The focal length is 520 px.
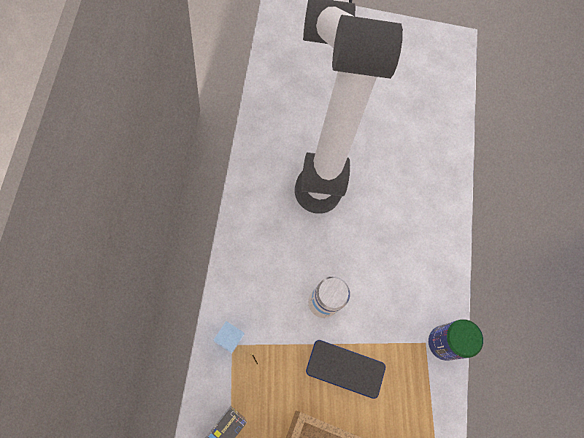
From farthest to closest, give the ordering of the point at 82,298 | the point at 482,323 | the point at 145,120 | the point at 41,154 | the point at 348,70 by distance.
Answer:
the point at 482,323, the point at 145,120, the point at 82,298, the point at 348,70, the point at 41,154

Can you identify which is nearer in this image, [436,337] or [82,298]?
[82,298]

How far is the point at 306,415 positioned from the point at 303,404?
7.7cm

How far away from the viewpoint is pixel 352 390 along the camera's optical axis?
41.57 inches

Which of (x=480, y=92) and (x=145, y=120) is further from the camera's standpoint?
(x=480, y=92)

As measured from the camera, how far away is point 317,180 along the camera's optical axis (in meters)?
1.057

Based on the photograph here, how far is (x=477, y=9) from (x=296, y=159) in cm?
161.3

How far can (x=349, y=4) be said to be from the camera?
99.5 cm

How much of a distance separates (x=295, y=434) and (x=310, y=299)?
261 mm

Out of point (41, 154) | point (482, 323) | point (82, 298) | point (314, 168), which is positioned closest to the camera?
point (41, 154)

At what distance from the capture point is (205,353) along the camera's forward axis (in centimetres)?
105.4

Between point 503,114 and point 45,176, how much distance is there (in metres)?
1.947

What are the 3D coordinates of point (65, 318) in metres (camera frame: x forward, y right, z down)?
(0.893, -0.390, 0.172)

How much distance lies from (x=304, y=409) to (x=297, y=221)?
1.299 feet

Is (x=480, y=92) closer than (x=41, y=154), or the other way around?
(x=41, y=154)

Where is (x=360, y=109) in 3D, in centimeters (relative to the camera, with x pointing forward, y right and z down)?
(87.4, 11.5, -18.5)

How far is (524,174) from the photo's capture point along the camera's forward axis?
82.64 inches

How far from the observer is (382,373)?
1.072 metres

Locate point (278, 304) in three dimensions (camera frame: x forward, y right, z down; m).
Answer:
(1.101, -0.029, 0.182)

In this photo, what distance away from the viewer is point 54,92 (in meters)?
0.701

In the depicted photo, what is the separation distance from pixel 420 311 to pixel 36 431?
766 mm

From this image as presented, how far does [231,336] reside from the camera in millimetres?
1027

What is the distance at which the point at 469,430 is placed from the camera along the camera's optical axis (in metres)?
1.764
